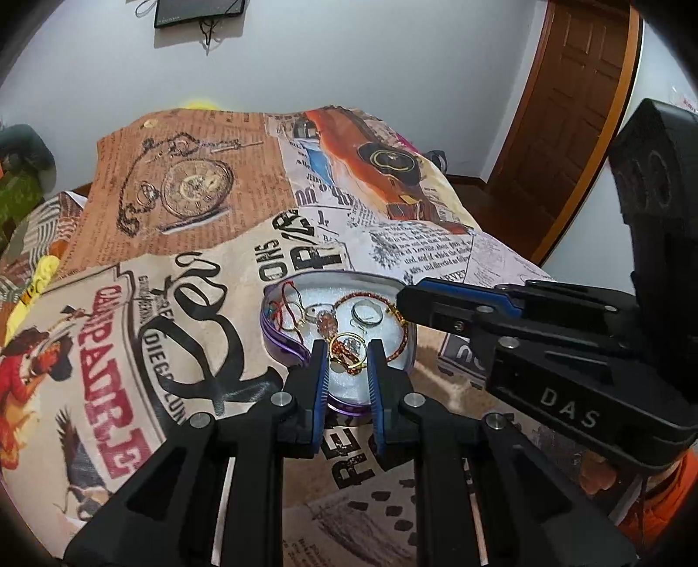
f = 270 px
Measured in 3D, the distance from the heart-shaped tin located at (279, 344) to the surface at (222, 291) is 91 mm.
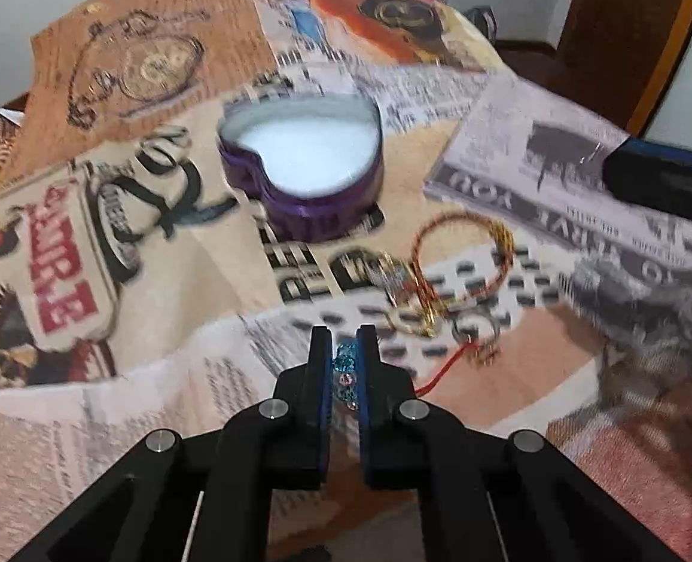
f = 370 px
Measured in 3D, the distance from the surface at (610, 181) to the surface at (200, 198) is 202 mm.
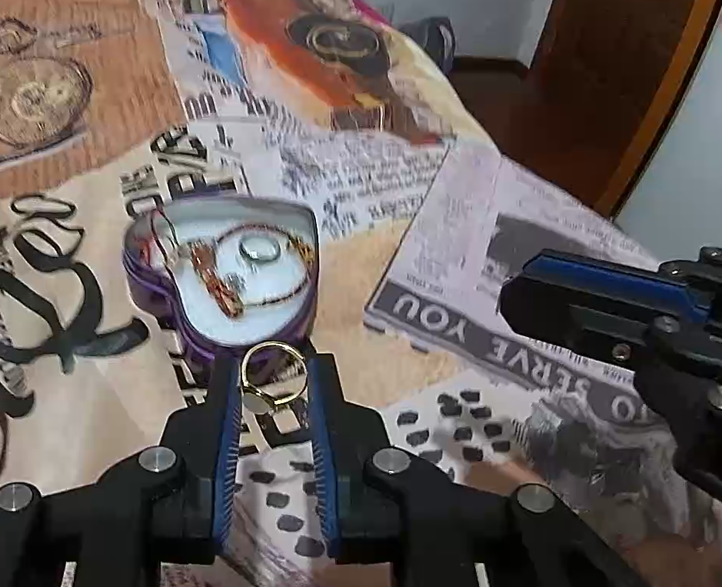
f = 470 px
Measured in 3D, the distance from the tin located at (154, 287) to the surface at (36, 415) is 82 mm.
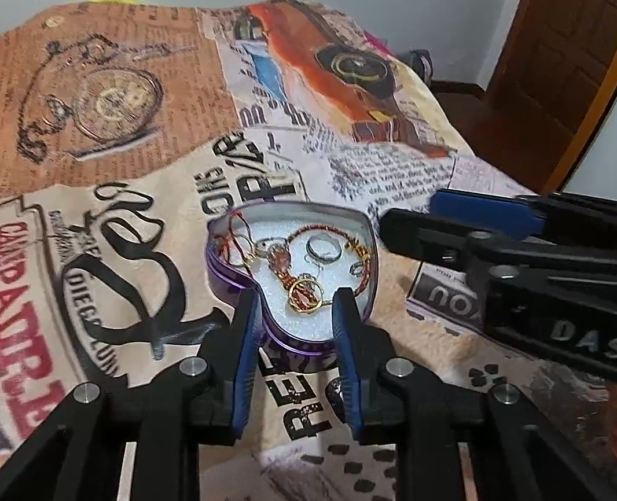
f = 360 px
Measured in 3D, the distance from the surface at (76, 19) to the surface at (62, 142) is 249 mm.
